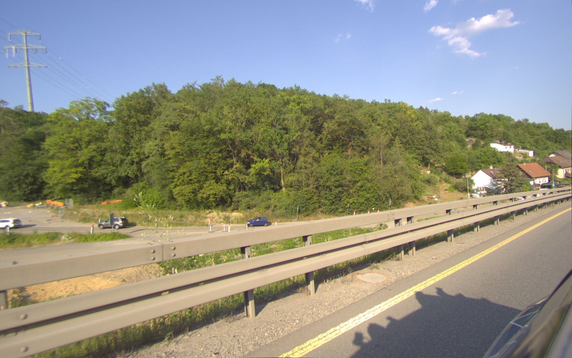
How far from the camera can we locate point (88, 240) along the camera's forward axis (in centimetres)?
4092

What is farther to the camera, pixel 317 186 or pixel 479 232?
pixel 317 186

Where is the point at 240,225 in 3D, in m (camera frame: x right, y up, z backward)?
(-7.03, -8.14, -49.63)

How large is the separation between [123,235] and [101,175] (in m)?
32.6

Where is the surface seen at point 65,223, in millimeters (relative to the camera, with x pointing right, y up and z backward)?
(-39165, -8325, -53390)

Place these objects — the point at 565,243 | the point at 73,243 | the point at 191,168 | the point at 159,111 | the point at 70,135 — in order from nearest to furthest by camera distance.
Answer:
1. the point at 565,243
2. the point at 73,243
3. the point at 191,168
4. the point at 70,135
5. the point at 159,111

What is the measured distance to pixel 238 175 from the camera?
5530 cm

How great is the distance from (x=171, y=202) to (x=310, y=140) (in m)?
30.2

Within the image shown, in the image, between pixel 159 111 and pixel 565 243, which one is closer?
pixel 565 243

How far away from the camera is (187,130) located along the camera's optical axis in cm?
5688

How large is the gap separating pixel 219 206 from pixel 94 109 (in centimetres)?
3901

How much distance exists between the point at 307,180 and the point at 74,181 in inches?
2258

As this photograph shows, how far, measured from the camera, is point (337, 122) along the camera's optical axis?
7537 centimetres

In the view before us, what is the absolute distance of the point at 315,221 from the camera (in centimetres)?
5428

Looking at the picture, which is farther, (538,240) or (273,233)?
(273,233)

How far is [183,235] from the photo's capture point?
4205 cm

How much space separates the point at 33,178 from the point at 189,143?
5473 centimetres

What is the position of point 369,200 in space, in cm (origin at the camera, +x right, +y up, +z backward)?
(1777, -482, -6007)

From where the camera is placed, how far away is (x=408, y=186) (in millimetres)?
60246

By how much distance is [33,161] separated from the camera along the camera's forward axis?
80.0 metres

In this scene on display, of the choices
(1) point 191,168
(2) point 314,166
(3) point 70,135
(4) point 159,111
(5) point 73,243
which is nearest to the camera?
(5) point 73,243

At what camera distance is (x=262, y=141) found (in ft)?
206

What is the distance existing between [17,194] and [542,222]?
10467 cm
